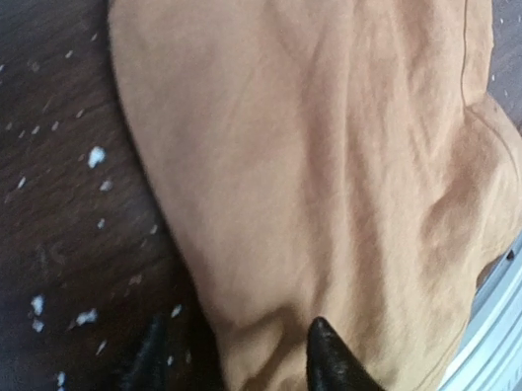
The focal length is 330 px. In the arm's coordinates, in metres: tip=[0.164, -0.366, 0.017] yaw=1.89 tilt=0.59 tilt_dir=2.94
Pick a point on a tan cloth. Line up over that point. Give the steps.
Tan cloth: at (339, 174)
Where the gripper would land: (235, 333)
Offset right in the picture: about 0.031 m
Offset up in the picture: about 0.049 m
Picture right, in the arm's axes = (cos(yaw), sin(yaw)) = (cos(1.89), sin(1.89)) = (-0.314, 0.949)
Picture up, in the arm's axes = (-sin(yaw), cos(yaw)) = (-0.949, -0.314)
Move = offset right * picture right + offset up * picture up = 0.031 * (-0.314, 0.949) + 0.049 * (-0.949, -0.314) = (-0.056, 0.014) m
New position = tip + move = (0.164, -0.366) + (-0.056, 0.014) = (0.108, -0.352) m
Length of the move = sqrt((-0.056)^2 + 0.014^2) = 0.058 m
Lined up before the move (within 0.02 m)? 0.058 >= 0.02, so no
